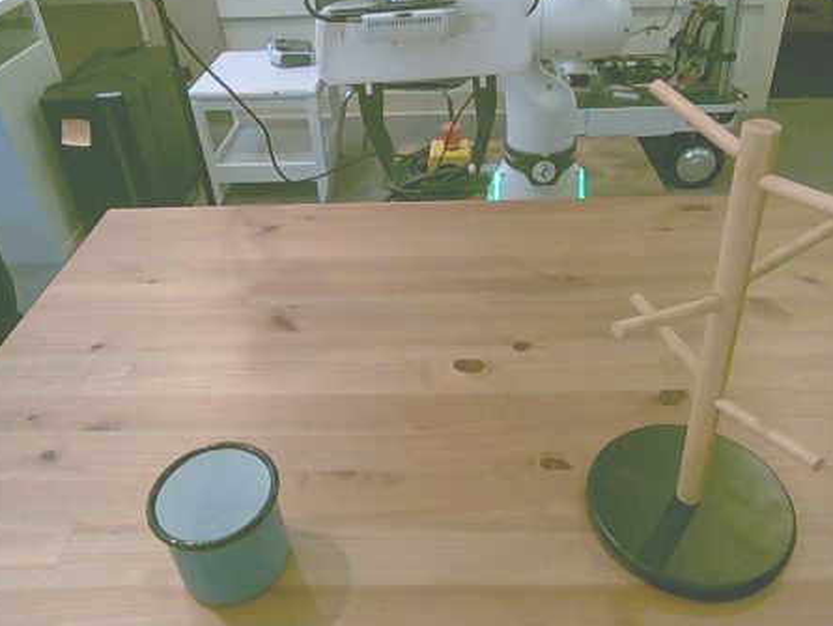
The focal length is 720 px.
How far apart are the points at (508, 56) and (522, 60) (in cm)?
1.2
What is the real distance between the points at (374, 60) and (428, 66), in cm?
5.1
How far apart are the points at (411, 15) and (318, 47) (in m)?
0.093
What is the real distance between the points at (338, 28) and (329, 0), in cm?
2.8
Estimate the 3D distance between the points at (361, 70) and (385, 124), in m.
0.060
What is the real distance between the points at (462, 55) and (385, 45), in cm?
7.2
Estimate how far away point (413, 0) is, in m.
0.635
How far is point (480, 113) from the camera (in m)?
0.682
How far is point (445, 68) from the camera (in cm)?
66.4
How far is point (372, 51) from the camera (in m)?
0.668
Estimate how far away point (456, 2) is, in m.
0.638
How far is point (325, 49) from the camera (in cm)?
67.4
